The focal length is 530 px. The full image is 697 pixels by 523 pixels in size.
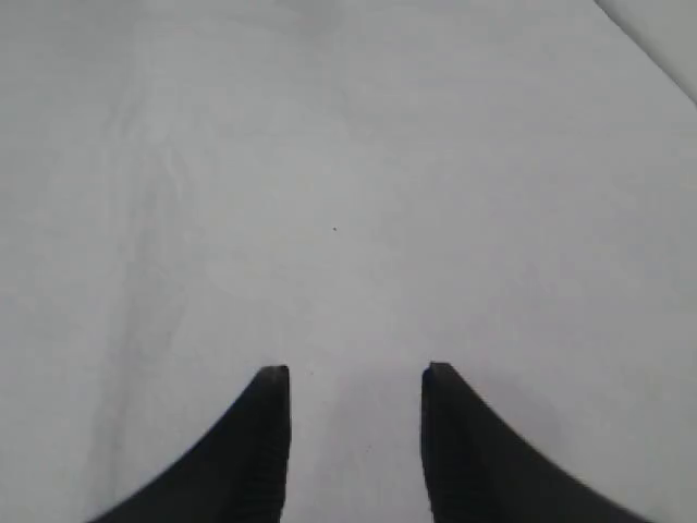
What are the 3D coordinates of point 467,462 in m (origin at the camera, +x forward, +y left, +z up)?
(0.076, -0.016, -0.032)

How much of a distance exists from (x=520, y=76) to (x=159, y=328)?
11.36 inches

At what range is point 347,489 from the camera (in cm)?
18.5

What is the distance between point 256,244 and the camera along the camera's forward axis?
0.824ft

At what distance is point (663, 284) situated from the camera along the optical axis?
0.26 m

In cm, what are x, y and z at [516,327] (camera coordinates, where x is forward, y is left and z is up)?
(23.6, -7.2, -4.0)

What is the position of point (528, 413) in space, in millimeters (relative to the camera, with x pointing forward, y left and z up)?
(210, -68, -69)

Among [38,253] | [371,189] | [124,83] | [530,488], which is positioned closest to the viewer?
[530,488]

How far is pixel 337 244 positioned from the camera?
0.26m

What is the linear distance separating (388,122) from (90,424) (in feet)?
0.72

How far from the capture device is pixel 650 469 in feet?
0.66

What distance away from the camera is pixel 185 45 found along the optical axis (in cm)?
36.1

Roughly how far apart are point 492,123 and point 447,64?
69 millimetres

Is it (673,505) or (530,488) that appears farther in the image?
(673,505)

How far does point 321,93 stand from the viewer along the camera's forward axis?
1.106ft

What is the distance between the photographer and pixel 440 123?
32.7 centimetres

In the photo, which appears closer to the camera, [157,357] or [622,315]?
[157,357]

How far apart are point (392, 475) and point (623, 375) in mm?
109

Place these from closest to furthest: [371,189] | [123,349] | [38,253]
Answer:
[123,349], [38,253], [371,189]

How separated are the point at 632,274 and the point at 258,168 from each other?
0.20 m

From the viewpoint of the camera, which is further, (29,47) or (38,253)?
(29,47)

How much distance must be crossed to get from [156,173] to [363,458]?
177 millimetres

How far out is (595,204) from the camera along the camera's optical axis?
0.961ft
